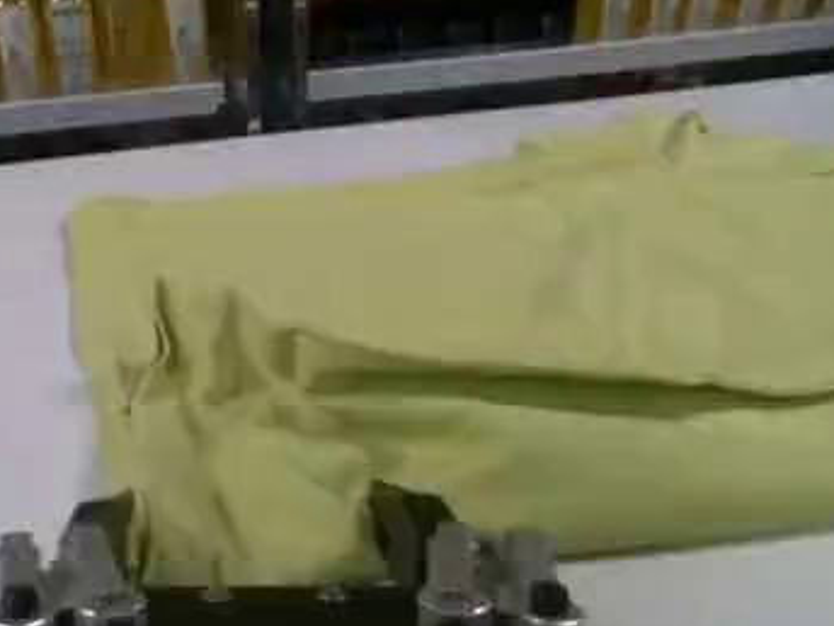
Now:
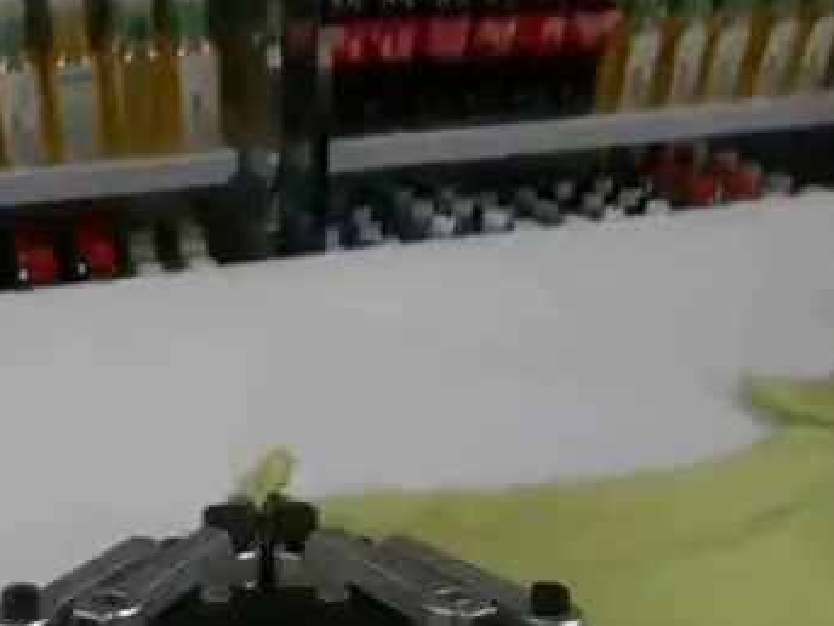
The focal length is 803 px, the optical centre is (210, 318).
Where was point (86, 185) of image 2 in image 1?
[80, 115]
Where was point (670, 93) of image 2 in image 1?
[650, 22]
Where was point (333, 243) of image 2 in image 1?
hidden
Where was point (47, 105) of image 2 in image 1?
[43, 39]
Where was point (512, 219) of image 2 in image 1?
hidden
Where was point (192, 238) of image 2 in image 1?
hidden
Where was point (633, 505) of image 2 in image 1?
[478, 287]
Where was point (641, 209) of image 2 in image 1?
hidden
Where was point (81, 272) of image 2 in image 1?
hidden
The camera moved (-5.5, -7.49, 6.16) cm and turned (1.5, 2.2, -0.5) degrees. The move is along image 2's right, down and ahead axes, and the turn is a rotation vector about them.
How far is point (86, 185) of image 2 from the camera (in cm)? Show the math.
Match in image 1: (80, 115)
Lens distortion: small
With the camera's turn undone = (80, 115) rotated by (-1.5, -2.2, 0.5) degrees = (51, 135)
Shift in y = 135 - 185 = -50 px
Pixels from centre = 135 - 318 = -183 px
Depth = (focal length × move down - pixels from centre × move ahead) / shift = (803 × (-7.49) - (-183) × 6.16) / (-50) = (-6014.47 - (-1127.28)) / (-50) = -4887.19 / (-50) = 97.7 cm
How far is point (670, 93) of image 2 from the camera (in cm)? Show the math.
Match in image 1: (650, 22)
Lens distortion: small
With the camera's turn undone = (650, 22) rotated by (-1.5, -2.2, 0.5) degrees = (609, 55)
Shift in x = 609 - 670 = -61 px
Pixels from centre = 609 - 210 = 399 px
Depth = (focal length × move right - pixels from centre × move ahead) / shift = (803 × (-5.5) - 399 × 6.16) / (-61) = (-4416.5 - 2457.84) / (-61) = -6874.34 / (-61) = 112.7 cm
